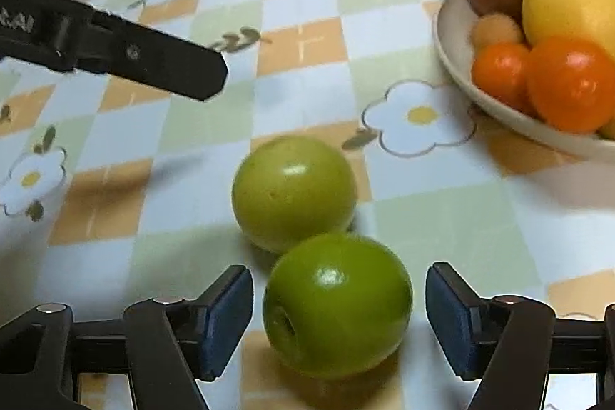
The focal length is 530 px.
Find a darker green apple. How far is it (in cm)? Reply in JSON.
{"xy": [337, 305], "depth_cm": 12.9}
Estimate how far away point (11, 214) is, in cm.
26.4
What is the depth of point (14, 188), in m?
0.282
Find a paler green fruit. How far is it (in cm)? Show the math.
Location: (293, 192)
Edge pixels: (233, 214), (352, 167)
Span in the image = √((352 − 233)² + (214 − 167)²) = 128 px
Physical span ≈ 4.7 cm
Depth = focal length × physical span ÷ span in the image = 530 × 4.7 ÷ 128 = 19.5 cm
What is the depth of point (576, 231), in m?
0.189
